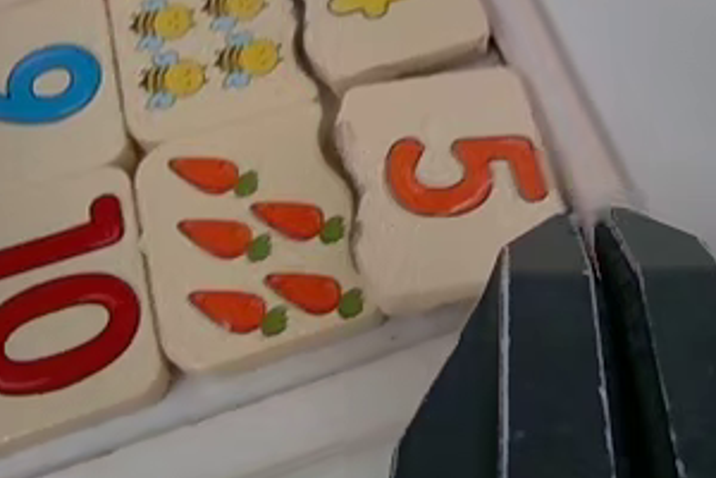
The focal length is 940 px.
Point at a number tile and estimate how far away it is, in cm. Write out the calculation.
Position in the image: (244, 206)
Edge pixels: (150, 271), (352, 213)
Size in pixels = sqrt((352 - 150)^2 + (271 - 213)^2) = 210 px
Actual size: about 2.8 cm
Depth = focal length * actual size / size in pixels = 940 * 2.8 / 210 = 12.5 cm
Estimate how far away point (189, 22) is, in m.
0.146
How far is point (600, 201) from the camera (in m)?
0.131
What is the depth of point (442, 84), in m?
0.137
